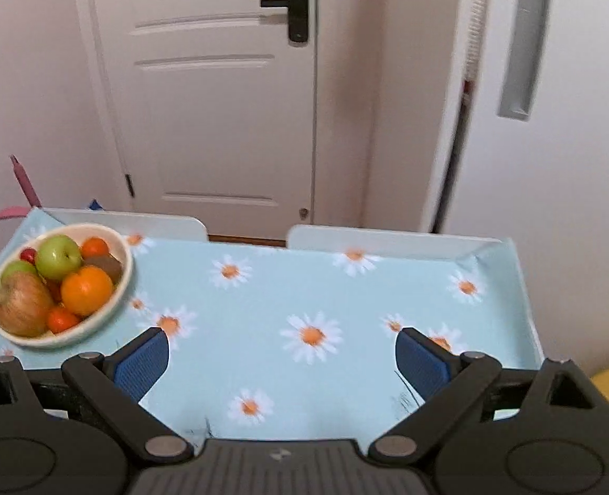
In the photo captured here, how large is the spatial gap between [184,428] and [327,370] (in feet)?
0.49

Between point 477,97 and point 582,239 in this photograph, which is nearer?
point 477,97

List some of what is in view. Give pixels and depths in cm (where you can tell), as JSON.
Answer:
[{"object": "reddish apple", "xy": [23, 303], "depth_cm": 32.9}, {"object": "green apple", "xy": [59, 257], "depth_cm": 36.6}, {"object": "cream bowl", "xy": [118, 284]}, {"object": "daisy tablecloth", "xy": [305, 296], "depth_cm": 44.5}]

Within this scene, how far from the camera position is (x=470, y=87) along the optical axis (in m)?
0.42

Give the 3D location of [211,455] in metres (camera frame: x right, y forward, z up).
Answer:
(-0.014, 0.055, -0.033)

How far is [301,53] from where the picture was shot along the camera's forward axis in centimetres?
114.2

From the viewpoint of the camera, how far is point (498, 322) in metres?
0.41

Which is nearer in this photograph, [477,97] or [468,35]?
[468,35]

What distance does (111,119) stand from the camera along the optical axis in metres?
1.33

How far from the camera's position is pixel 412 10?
1.899 ft

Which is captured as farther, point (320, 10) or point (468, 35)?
point (320, 10)

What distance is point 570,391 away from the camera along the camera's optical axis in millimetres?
71

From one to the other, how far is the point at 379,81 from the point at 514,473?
1223 millimetres

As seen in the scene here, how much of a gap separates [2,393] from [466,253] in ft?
1.63

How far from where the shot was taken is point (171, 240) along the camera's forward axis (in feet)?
1.66

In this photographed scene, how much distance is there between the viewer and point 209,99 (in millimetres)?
1273

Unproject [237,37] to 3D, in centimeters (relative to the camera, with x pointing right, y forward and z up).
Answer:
(-20.7, 111.9, 67.7)

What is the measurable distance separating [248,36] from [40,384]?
126.5 cm
